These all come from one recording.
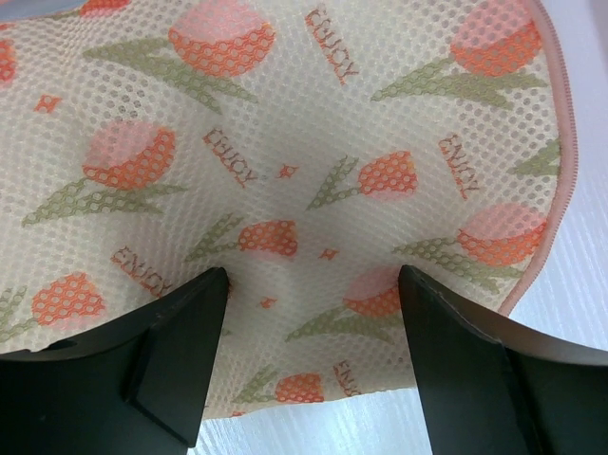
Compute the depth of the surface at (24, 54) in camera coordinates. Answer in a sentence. The photo places the surface at (24, 54) at a depth of 11.9 centimetres.
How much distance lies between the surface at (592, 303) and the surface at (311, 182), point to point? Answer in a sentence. Going straight from the surface at (592, 303) to the surface at (311, 182) covers 14.3 centimetres.
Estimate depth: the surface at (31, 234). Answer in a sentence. From the viewpoint of this photo, the surface at (31, 234) is 12.4 centimetres away.
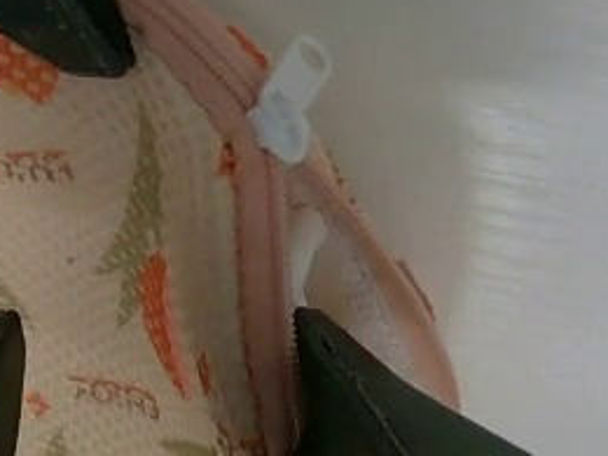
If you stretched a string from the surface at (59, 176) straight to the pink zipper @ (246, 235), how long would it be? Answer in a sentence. The distance separating the surface at (59, 176) and the pink zipper @ (246, 235) is roughly 3.4 centimetres.
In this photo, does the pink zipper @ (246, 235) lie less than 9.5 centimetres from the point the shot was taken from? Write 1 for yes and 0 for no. 0
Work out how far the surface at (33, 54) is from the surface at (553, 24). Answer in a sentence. The straight-line distance between the surface at (33, 54) and the surface at (553, 24) is 9.2 centimetres.
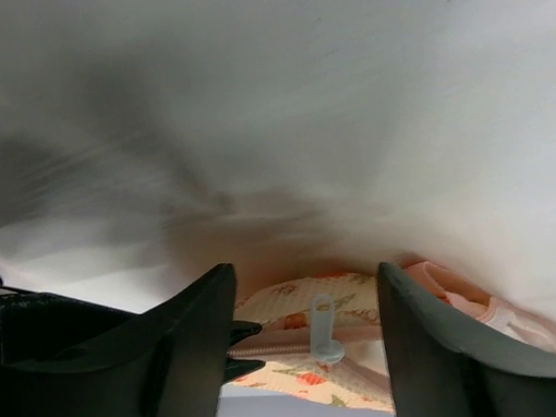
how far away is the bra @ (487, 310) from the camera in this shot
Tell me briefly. The scene depth at the bra @ (487, 310) is 20.9 centimetres.
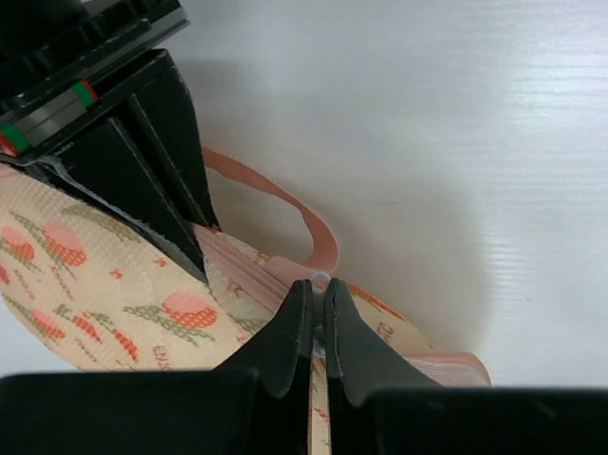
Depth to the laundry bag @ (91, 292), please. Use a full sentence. The distance from the camera to the laundry bag @ (91, 292) comes out to 22.6 centimetres.
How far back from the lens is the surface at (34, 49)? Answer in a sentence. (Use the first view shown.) From where the picture was taken, the surface at (34, 49) is about 11.9 centimetres away.
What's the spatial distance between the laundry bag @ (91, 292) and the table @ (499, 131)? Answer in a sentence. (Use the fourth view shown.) A straight line from the laundry bag @ (91, 292) to the table @ (499, 131) would be 20.9 centimetres long.
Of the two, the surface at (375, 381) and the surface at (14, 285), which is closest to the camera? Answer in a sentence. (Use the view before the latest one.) For the surface at (375, 381) versus the surface at (14, 285), closer to the camera is the surface at (375, 381).
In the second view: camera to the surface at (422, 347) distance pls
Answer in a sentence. From the lens, the surface at (422, 347) is about 17.4 centimetres away.
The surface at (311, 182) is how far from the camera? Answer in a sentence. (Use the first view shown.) From the lens, the surface at (311, 182) is about 13.2 centimetres away.
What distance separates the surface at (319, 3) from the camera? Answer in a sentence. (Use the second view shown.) The range from the camera to the surface at (319, 3) is 17.4 centimetres.
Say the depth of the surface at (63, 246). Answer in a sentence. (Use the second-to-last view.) Measured from the camera, the surface at (63, 246) is 20.5 centimetres away.
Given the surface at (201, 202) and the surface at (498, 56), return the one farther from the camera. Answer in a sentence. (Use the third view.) Of the two, the surface at (201, 202) and the surface at (498, 56), the farther is the surface at (201, 202).
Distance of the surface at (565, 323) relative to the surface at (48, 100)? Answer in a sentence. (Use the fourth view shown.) A string stretched from the surface at (48, 100) to the surface at (565, 323) would measure 24.2 centimetres.
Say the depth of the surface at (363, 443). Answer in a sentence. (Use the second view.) Seen from the camera, the surface at (363, 443) lies at a depth of 9.6 centimetres.
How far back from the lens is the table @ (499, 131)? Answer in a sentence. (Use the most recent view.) The z-distance from the camera to the table @ (499, 131) is 20.2 centimetres.
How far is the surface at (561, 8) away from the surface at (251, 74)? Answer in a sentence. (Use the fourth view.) From the surface at (561, 8) to the surface at (251, 74) it is 14.0 centimetres.
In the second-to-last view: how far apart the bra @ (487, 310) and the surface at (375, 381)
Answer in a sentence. The direct distance between the bra @ (487, 310) and the surface at (375, 381) works out to 9.2 centimetres.
